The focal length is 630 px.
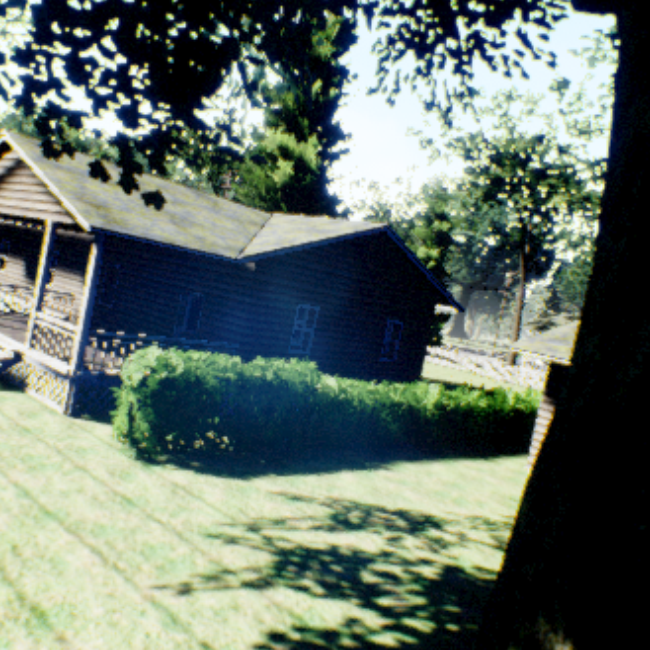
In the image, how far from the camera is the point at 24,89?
18.5ft

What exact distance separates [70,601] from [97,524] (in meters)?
2.21

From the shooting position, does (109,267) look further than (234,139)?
Yes

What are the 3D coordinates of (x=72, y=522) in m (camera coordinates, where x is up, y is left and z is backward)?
(-2.90, 3.74, -9.19)

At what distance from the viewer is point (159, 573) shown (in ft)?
27.1

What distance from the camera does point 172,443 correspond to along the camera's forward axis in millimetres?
12936

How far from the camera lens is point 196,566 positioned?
8727mm

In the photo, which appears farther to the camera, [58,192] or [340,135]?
[340,135]

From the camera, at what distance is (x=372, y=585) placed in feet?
30.7

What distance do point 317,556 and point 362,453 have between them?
7430 mm

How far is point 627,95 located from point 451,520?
10370 millimetres

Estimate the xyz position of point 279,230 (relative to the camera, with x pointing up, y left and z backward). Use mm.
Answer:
(3217, 1571, -21186)

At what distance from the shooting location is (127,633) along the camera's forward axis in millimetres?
6833

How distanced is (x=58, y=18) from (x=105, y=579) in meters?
6.36

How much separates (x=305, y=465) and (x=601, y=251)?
11.5 metres

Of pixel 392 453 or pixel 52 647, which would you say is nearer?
pixel 52 647

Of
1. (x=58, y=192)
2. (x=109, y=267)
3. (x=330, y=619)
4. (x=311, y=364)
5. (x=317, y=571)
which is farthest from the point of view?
(x=109, y=267)

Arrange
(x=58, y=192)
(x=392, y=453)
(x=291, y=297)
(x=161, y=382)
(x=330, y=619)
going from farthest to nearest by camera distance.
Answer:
(x=291, y=297) > (x=392, y=453) > (x=58, y=192) > (x=161, y=382) > (x=330, y=619)

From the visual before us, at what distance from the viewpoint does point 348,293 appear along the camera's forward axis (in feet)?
71.0

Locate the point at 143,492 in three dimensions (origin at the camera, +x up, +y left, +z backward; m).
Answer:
(-2.92, 3.20, -10.97)

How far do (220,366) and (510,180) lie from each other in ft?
132

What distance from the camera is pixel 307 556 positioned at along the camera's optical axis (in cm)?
986

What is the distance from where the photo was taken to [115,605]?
7.31 meters
